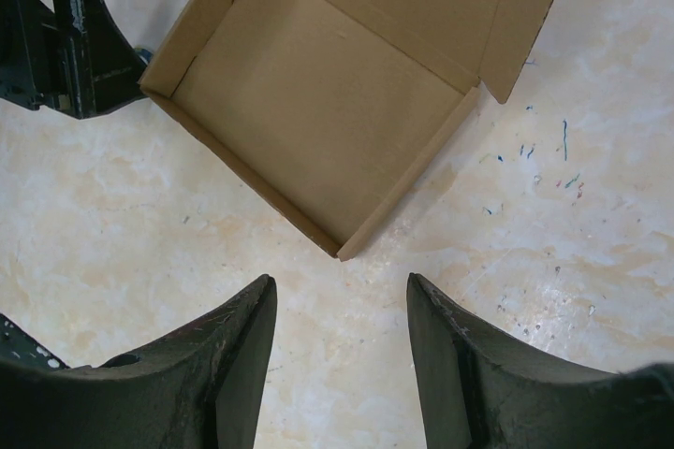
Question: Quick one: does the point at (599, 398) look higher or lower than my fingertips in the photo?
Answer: Lower

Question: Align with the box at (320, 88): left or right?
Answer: Left

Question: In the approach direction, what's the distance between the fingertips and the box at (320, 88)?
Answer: 181 millimeters

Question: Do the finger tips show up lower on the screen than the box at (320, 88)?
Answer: Yes

